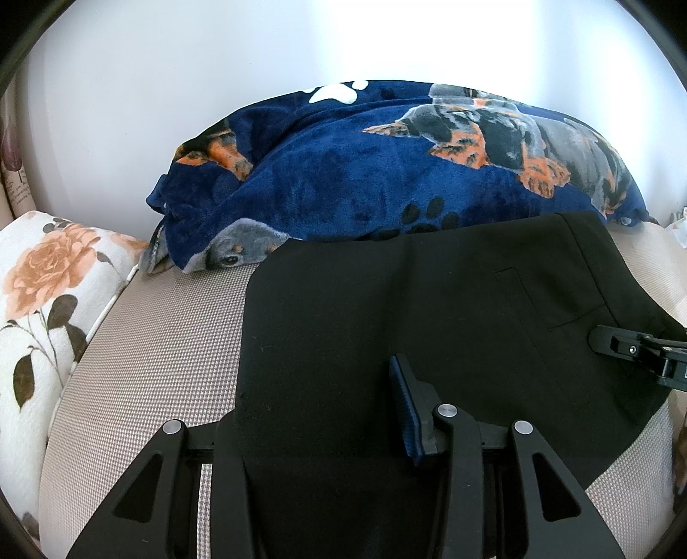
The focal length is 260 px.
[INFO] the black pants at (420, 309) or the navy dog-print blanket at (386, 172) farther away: the navy dog-print blanket
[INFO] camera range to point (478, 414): 107 millimeters
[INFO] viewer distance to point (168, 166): 331 millimeters
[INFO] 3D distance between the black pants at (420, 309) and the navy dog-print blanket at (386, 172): 123 millimeters
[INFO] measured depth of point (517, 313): 144 millimeters
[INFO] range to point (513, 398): 107 millimeters
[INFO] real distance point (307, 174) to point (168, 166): 313 millimeters
